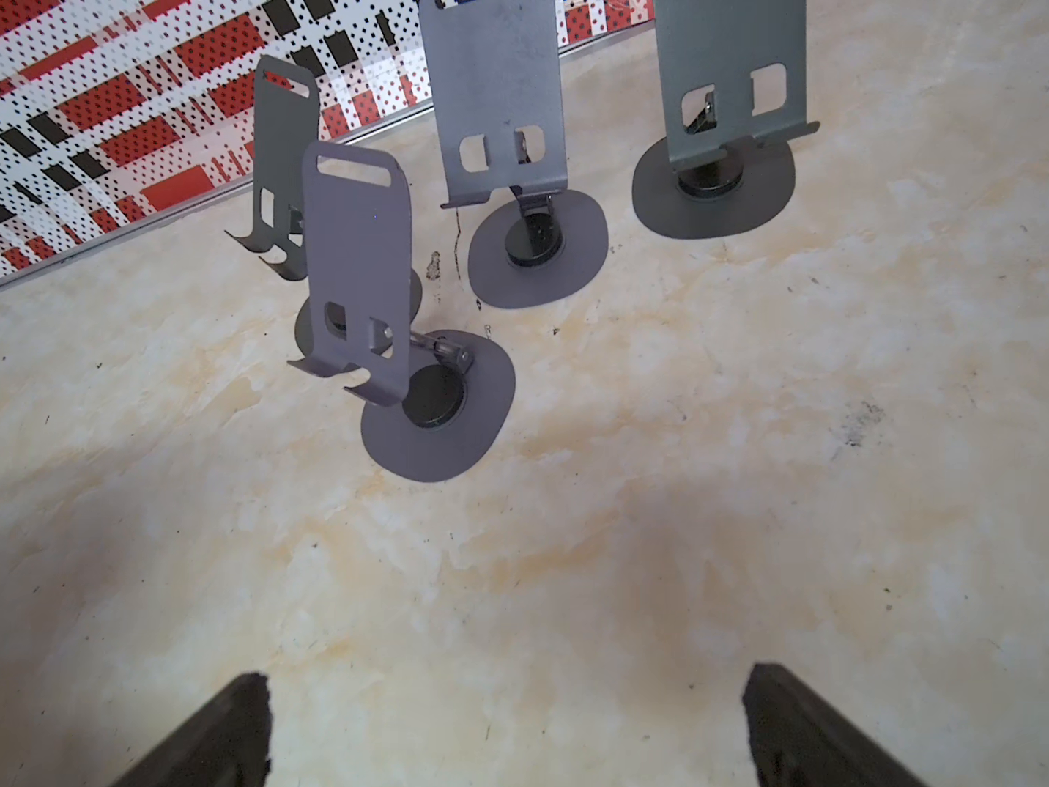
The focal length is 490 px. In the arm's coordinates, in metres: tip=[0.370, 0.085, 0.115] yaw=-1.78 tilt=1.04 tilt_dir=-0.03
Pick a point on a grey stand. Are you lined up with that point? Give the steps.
Grey stand: pixel (492, 50)
Where the gripper would land, going straight down: (586, 728)
Offset right in the image: about -0.001 m
Offset up in the image: about 0.232 m
Image right, in the arm's axes = (cos(yaw), sin(yaw)) = (cos(-1.78), sin(-1.78)) = (-0.208, -0.978)
Image up, in the arm's axes = (-sin(yaw), cos(yaw)) = (0.978, -0.208)
Move = offset right * image right + offset up * image up = -0.001 * (-0.208, -0.978) + 0.232 * (0.978, -0.208) = (0.227, -0.047) m
Goal = tip + move = (0.370, 0.085) + (0.227, -0.047) = (0.597, 0.038) m
Distance to move = sqrt(0.227^2 + (-0.047)^2) = 0.232 m
Lined up (within 0.02 m)? 0.232 >= 0.02, so no
